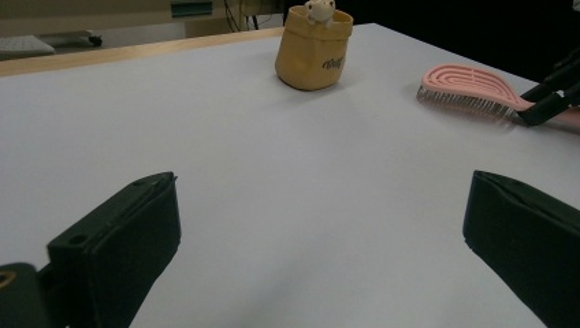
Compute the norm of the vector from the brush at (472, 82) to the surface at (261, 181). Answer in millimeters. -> Approximately 321 mm.
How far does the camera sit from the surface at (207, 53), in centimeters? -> Its depth is about 40.1 cm.
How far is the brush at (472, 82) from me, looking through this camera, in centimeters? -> Close to 37.9 cm.
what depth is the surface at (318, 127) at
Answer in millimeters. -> About 293 mm from the camera.
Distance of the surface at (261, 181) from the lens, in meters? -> I'd say 0.225 m.
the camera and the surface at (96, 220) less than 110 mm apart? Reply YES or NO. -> YES
